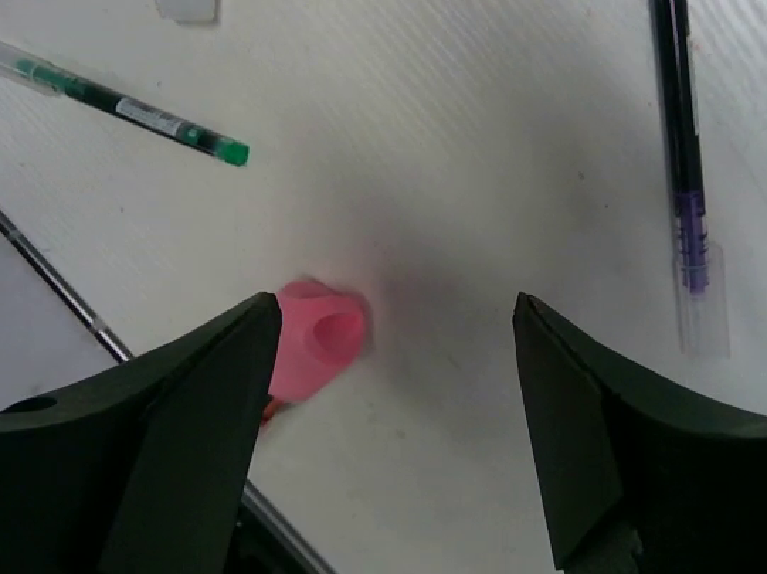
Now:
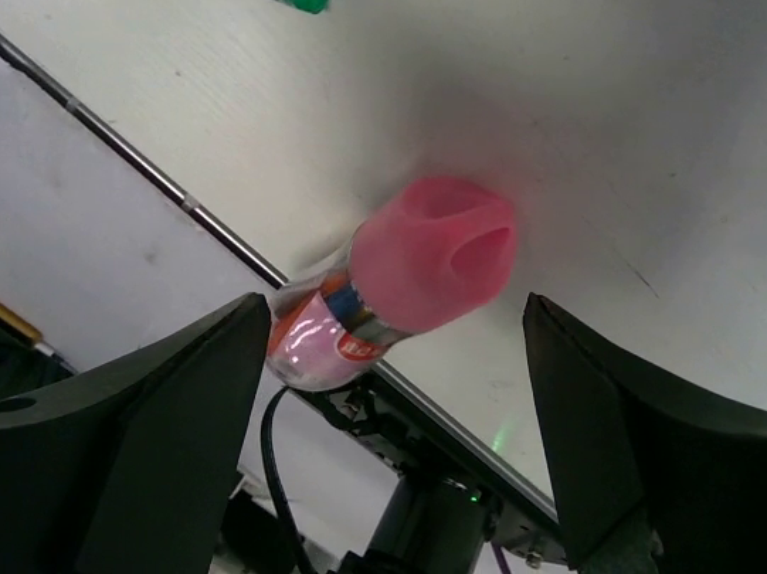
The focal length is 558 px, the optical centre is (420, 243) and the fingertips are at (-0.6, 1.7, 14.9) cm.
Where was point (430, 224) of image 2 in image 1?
[303, 303]
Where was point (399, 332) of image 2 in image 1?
[278, 402]
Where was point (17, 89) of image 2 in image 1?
out of view
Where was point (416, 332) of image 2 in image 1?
[294, 401]
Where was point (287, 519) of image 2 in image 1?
out of view
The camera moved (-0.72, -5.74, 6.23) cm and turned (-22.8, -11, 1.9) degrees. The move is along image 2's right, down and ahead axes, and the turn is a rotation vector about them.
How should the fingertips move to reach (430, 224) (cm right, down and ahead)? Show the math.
Match in image 1: (303, 303)
Lens distortion: small
Without the rotation = (303, 303) rotated by (22.8, 11, -1.9) degrees = (409, 79)
Shift in y = 79 - 224 = -145 px
Pixels from centre = 79 - 243 = -164 px
Depth = (focal length * move down - pixels from centre * move ahead) / shift = (558 * (-5.74) - (-164) * 6.23) / (-145) = (-3202.92 - (-1021.72)) / (-145) = -2181.2 / (-145) = 15.0 cm
Right of the camera = (x - centre x) * depth / focal length = (430 - 420) * 15.0 / 558 = 0.3 cm
Down from the camera = (y - centre y) * depth / focal length = (224 - 243) * 15.0 / 558 = -0.5 cm
From the fingertips = (right, down, depth) - fingertips = (0.3, -0.5, 15.0) - (-0.6, 1.7, 14.9) = (0.9, -2.2, 0.1) cm
Is that point where the fingertips would close? no
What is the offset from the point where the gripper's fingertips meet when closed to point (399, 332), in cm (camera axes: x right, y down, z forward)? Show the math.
Match in image 1: (278, 402)
Lens distortion: small
Without the rotation = (278, 402) rotated by (22.8, 11, -1.9) degrees = (393, 176)
Shift in y = 176 - 332 = -156 px
Pixels from centre = 176 - 243 = -67 px
Depth = (focal length * move down - pixels from centre * move ahead) / shift = (558 * (-5.74) - (-67) * 6.23) / (-156) = (-3202.92 - (-417.41)) / (-156) = -2785.51 / (-156) = 17.9 cm
Right of the camera = (x - centre x) * depth / focal length = (399 - 420) * 17.9 / 558 = -0.7 cm
Down from the camera = (y - centre y) * depth / focal length = (332 - 243) * 17.9 / 558 = 2.9 cm
From the fingertips = (right, down, depth) - fingertips = (-0.7, 2.9, 17.9) - (-0.6, 1.7, 14.9) = (-0.1, 1.2, 3.0) cm
Is that point where the fingertips would close? no
